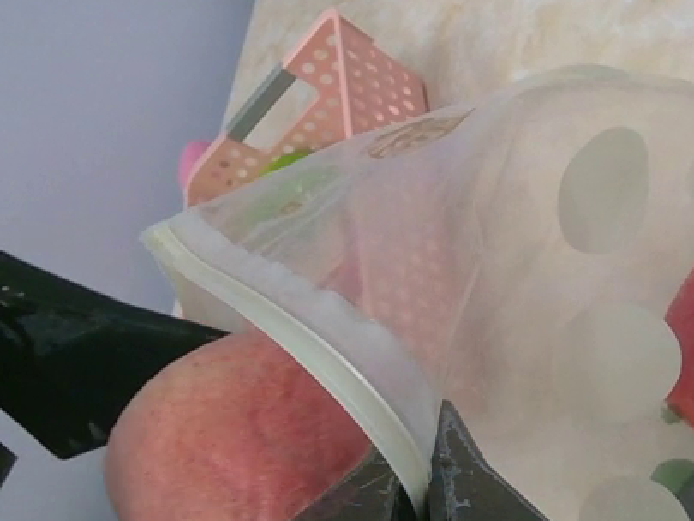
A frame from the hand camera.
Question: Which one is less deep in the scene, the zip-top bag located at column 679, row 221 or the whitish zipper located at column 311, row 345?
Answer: The whitish zipper, by the look of it.

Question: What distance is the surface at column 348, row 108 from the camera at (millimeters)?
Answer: About 452 mm.

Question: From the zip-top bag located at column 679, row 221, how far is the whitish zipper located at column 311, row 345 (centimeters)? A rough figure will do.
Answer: Straight line: 10 cm.

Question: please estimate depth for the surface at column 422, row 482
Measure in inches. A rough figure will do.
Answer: The camera is 4 in from the surface at column 422, row 482.

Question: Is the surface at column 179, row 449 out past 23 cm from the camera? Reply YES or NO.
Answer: NO

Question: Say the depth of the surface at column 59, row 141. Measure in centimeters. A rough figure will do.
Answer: About 81 cm.

